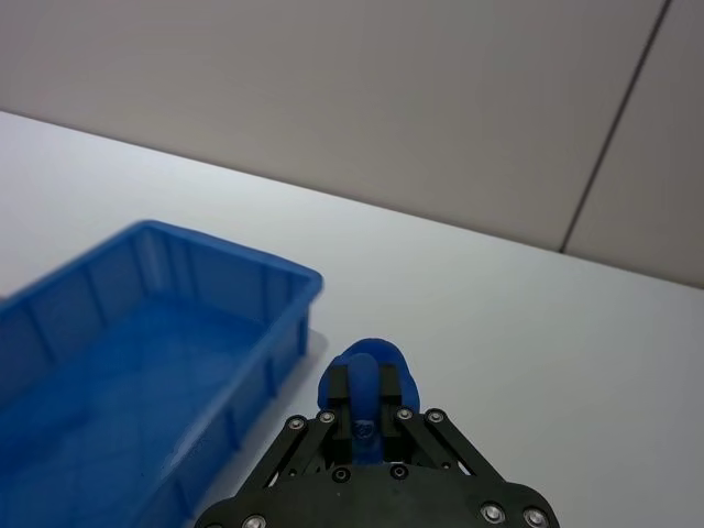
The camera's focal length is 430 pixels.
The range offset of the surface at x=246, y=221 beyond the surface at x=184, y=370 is 0.186 m.
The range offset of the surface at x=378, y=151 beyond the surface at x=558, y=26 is 0.135 m.
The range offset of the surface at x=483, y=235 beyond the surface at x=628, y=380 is 0.163 m.
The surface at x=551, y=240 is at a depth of 0.530 m.
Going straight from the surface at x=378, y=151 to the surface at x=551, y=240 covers 0.240 m.
